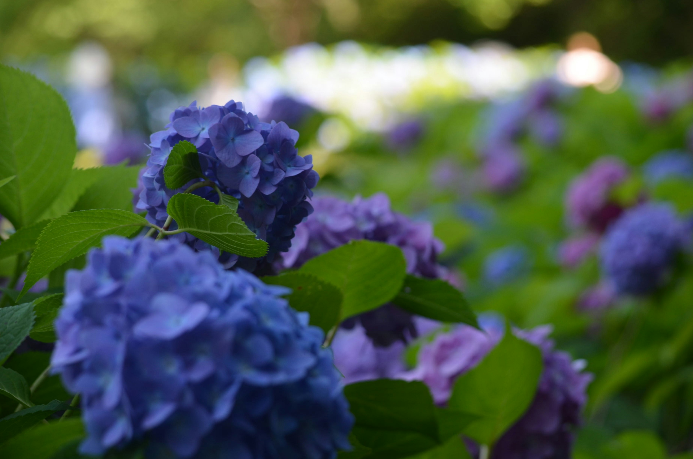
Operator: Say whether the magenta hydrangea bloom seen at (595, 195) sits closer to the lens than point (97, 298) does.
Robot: no
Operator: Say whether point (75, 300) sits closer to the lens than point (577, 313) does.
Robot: yes
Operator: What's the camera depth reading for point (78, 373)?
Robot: 50.6 cm
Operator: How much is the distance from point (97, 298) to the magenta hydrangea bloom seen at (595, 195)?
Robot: 137.2 cm
